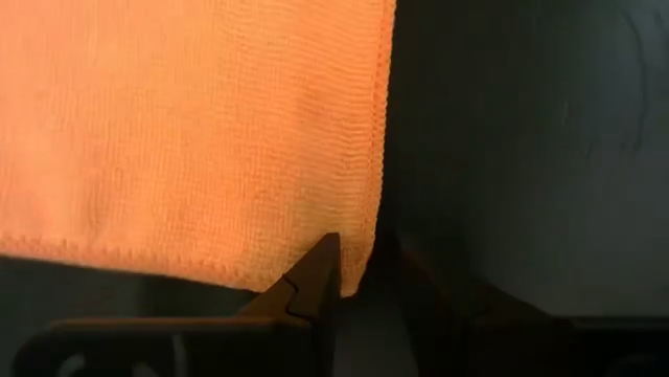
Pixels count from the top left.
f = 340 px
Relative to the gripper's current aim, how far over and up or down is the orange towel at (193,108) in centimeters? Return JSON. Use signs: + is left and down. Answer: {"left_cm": 5.3, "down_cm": -4.4}
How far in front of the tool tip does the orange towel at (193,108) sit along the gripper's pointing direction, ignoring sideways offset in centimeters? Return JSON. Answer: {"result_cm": 0.8}
